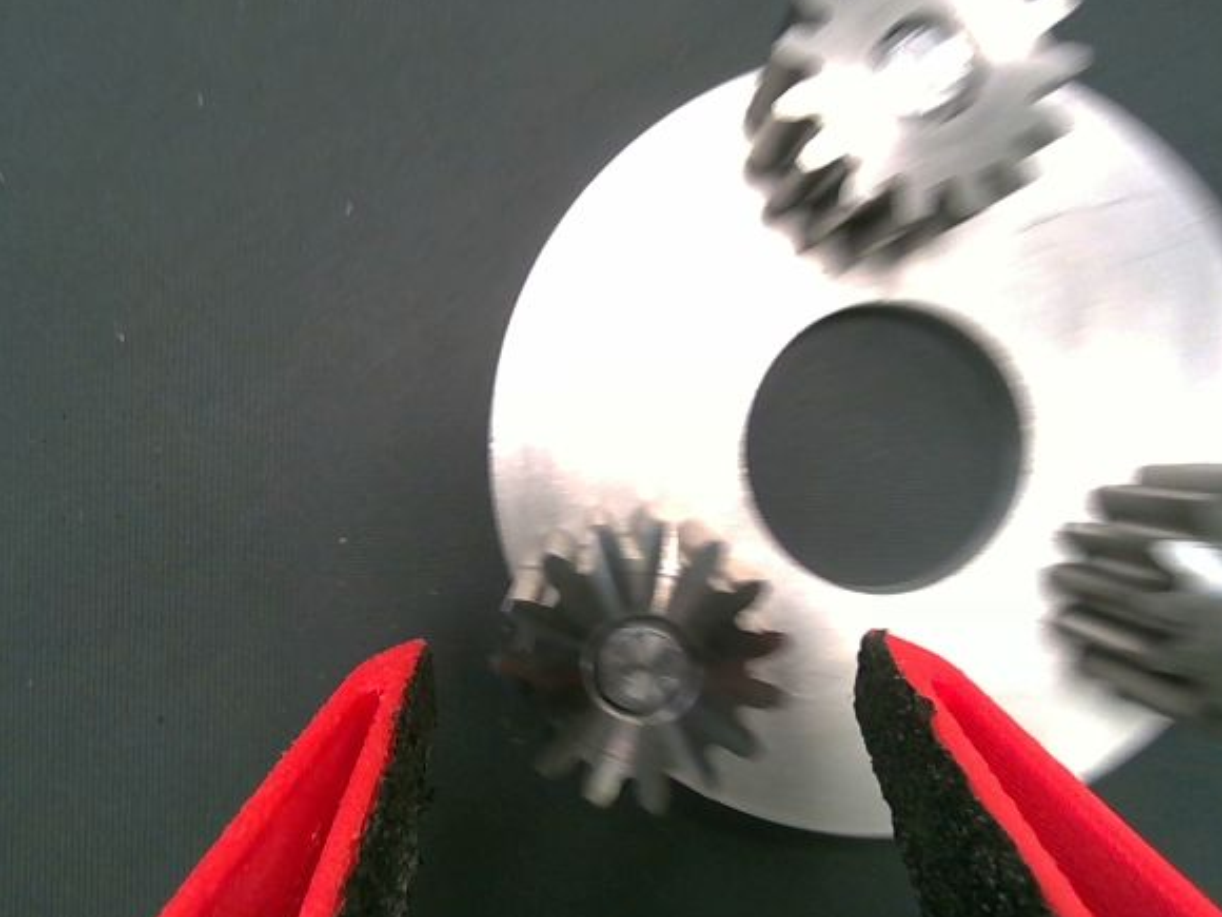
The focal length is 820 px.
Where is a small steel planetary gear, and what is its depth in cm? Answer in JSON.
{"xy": [626, 637], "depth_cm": 11.1}
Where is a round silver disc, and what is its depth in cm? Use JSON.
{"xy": [1096, 281], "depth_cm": 13.8}
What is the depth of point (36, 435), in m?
0.147
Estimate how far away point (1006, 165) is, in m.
0.111
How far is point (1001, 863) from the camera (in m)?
0.065
